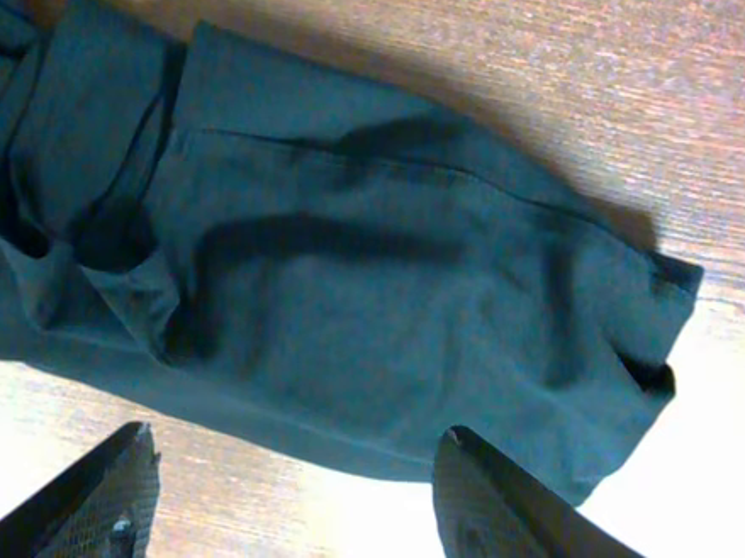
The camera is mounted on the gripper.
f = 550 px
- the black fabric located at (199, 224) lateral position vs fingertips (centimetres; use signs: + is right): -4.1
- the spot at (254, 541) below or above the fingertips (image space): below
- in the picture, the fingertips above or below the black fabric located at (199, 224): below
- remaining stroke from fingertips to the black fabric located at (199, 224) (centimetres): 14.3
